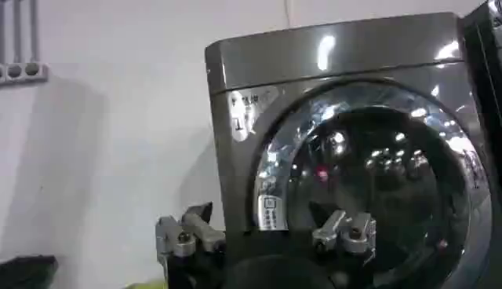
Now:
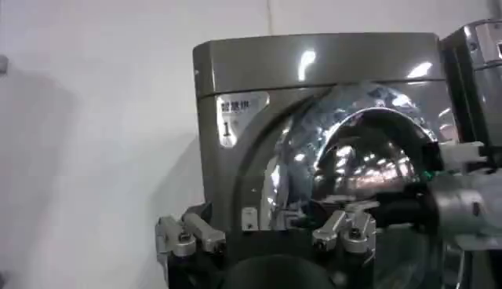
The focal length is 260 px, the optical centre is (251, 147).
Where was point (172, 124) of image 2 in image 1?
[193, 120]
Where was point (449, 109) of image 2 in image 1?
[469, 91]
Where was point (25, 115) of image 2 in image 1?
[63, 118]
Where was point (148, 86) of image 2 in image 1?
[170, 85]
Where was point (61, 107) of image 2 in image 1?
[93, 109]
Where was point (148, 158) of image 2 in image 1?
[173, 153]
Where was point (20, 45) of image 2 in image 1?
[55, 55]
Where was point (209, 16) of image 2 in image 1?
[225, 12]
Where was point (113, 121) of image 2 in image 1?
[139, 120]
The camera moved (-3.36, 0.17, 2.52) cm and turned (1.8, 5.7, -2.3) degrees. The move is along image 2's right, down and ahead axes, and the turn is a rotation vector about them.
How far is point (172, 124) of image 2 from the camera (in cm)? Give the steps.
Match in image 1: (193, 120)
Lens distortion: small
Corrected for the turn = (193, 120) rotated by (-1.8, -5.7, 2.3) degrees = (166, 125)
Parallax in x = 166 - 172 = -6 px, too small to triangulate
Depth by eye ≈ 138.3 cm
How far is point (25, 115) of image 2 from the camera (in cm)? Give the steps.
Match in image 1: (63, 118)
Lens distortion: small
Corrected for the turn = (63, 118) rotated by (-1.8, -5.7, 2.3) degrees = (23, 116)
Parallax in x = 23 - 25 = -2 px, too small to triangulate
Depth by eye ≈ 129.1 cm
